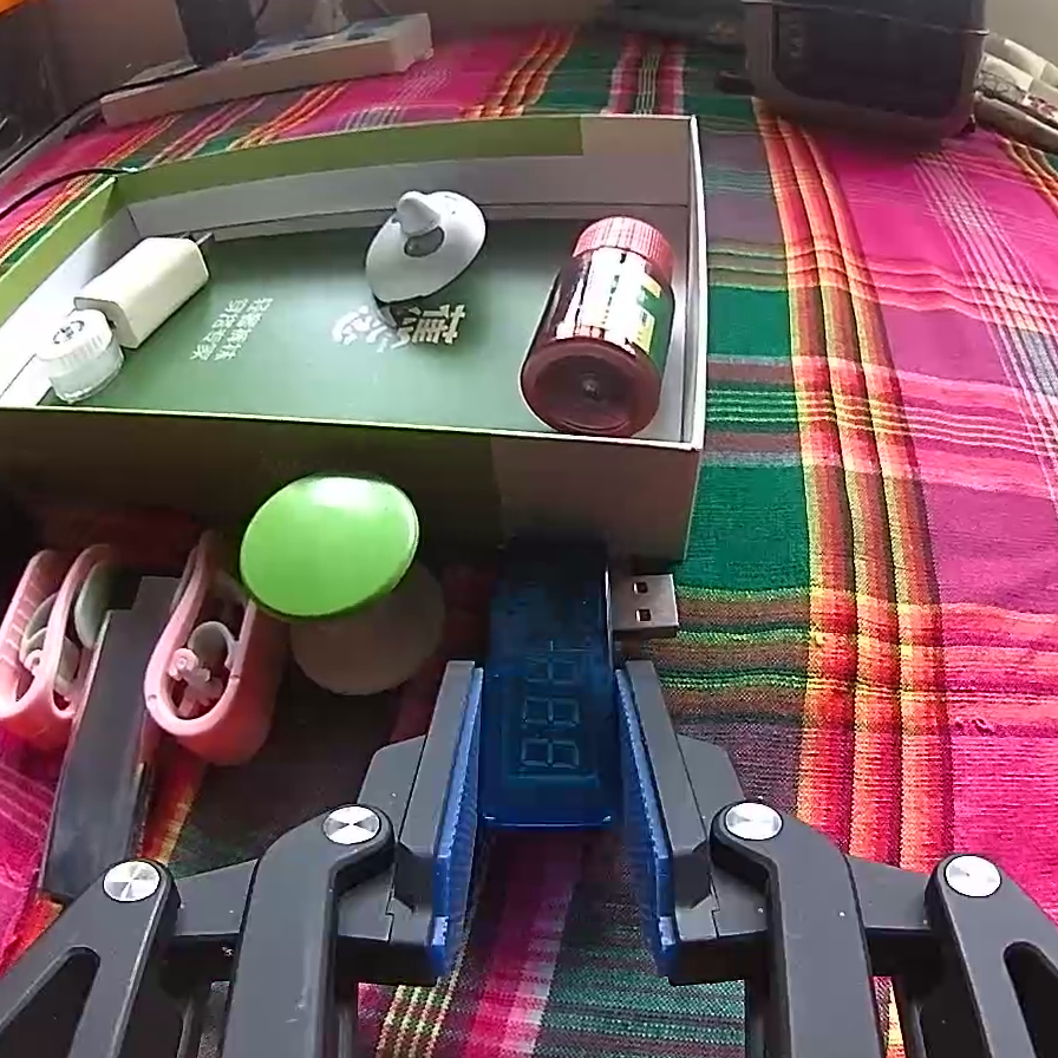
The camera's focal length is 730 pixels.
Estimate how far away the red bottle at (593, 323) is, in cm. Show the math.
True size ≈ 2.8 cm
Edge pixels: (544, 315), (669, 337)
Size in pixels = sqrt((669 - 544)^2 + (337 - 315)^2) = 127 px
Distance = focal length * true size / size in pixels = 730 * 2.8 / 127 = 16.1 cm
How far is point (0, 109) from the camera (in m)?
0.451
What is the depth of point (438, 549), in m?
0.158
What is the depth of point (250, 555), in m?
0.123
